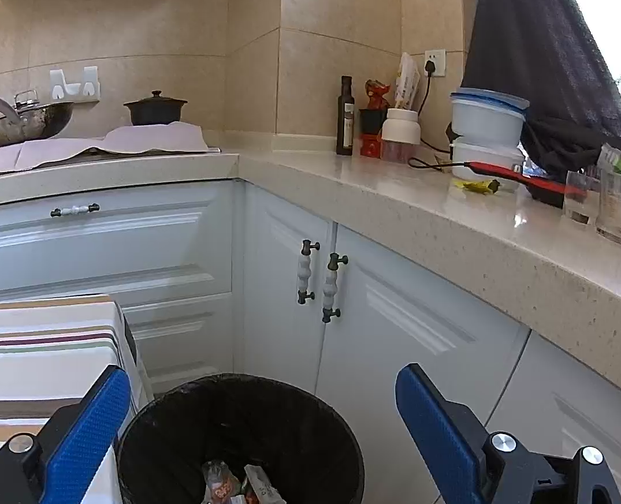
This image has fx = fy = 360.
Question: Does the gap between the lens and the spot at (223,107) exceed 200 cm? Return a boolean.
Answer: False

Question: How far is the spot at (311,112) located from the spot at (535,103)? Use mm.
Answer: 621 mm.

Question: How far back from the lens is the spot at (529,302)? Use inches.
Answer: 10.2 in.

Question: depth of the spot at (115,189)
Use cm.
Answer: 71.2 cm.

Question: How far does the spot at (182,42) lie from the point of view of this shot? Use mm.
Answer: 1132 mm.

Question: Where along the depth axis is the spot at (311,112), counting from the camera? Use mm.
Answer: 965 mm.

